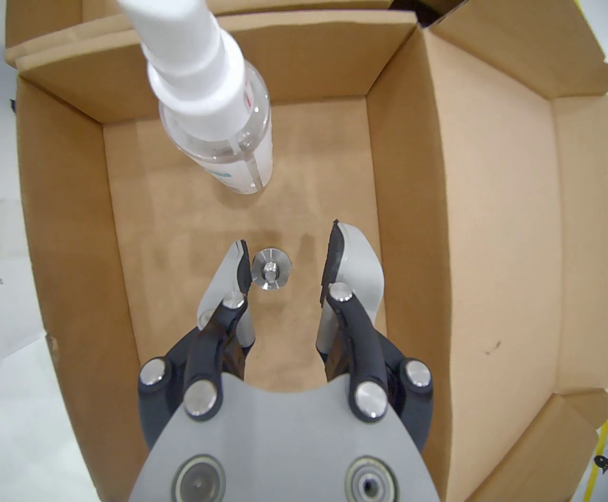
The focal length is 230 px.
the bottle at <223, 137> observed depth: 7.6 cm
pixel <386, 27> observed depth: 11.0 cm
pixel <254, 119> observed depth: 8.0 cm
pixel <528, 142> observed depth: 16.3 cm
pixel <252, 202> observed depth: 17.5 cm
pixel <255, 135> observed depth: 8.4 cm
